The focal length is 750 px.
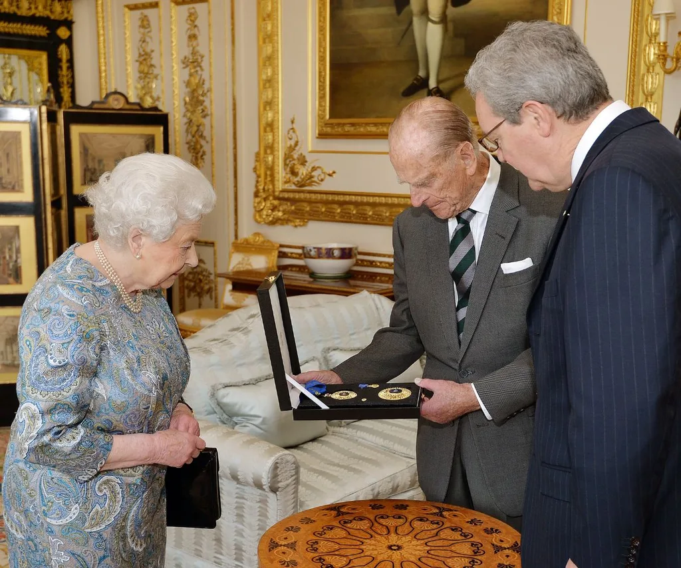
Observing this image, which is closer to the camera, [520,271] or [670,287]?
[670,287]

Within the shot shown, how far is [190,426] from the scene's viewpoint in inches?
76.8

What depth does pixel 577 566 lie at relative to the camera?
1.17 meters

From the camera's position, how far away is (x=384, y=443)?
11.6 ft

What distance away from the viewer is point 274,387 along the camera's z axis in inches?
128

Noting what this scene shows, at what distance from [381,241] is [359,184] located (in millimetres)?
449

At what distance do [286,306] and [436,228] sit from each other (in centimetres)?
47

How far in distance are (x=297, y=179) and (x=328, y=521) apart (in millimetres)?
4027

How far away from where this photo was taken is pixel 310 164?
566 centimetres

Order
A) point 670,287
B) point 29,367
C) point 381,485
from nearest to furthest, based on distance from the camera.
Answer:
point 670,287
point 29,367
point 381,485

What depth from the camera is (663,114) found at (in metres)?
4.22

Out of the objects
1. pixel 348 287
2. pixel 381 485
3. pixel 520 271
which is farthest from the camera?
pixel 348 287

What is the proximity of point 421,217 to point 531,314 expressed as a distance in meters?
0.76

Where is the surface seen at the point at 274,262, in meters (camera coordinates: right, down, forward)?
(-0.51, -0.17, 5.74)

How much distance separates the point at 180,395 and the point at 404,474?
150cm

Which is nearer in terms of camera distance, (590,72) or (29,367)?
(590,72)

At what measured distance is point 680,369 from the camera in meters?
1.11

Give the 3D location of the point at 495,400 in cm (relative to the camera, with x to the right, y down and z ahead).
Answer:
(38, 29, 186)

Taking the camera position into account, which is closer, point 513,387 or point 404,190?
point 513,387

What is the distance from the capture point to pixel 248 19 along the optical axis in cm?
589

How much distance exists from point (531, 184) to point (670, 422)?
50 cm

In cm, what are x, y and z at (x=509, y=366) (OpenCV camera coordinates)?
(42, 21, 188)

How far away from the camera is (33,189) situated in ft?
16.1
